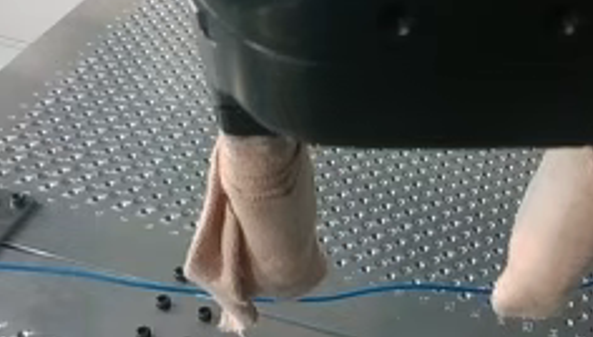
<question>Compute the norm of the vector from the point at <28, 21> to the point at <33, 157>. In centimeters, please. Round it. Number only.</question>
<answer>143</answer>
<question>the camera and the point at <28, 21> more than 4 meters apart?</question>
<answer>no</answer>
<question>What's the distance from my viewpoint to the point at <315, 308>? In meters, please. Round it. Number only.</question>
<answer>0.55</answer>
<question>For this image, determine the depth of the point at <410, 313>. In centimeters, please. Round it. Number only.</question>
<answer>55</answer>
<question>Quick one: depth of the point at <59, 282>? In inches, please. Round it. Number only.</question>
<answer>22</answer>
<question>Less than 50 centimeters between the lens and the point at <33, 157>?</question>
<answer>no</answer>
